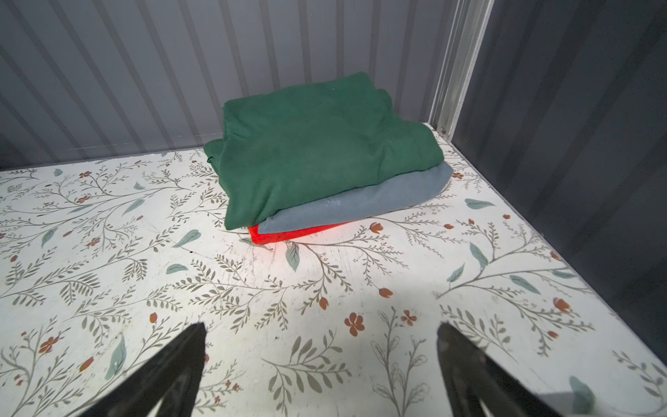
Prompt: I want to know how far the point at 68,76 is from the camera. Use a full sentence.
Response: The image puts the point at 68,76 at a depth of 37.4 cm.

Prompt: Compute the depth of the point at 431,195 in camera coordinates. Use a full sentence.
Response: The depth of the point at 431,195 is 26.4 cm.

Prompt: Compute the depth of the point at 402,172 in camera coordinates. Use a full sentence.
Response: Looking through the camera, the point at 402,172 is about 24.4 cm away.

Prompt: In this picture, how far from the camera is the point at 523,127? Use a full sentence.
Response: In this image, the depth of the point at 523,127 is roughly 31.0 cm.

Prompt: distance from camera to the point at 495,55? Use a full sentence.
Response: The camera is separated from the point at 495,55 by 34.2 cm.

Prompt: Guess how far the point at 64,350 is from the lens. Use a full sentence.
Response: In this image, the depth of the point at 64,350 is roughly 19.7 cm.

